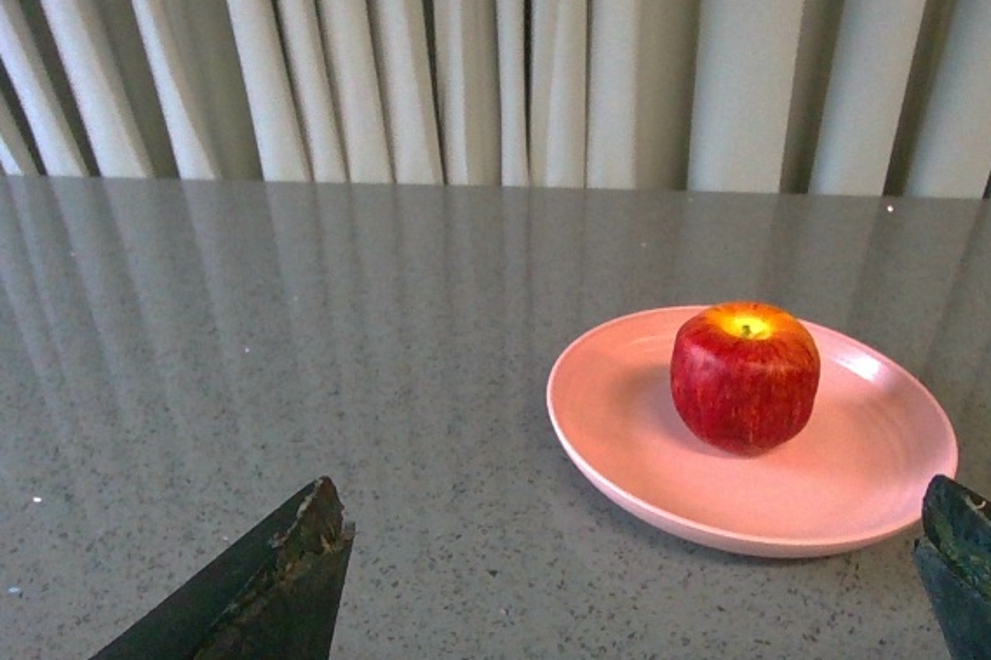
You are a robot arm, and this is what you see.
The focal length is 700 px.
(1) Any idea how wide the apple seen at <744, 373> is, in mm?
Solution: 69 mm
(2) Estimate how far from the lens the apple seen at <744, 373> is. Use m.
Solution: 0.310 m
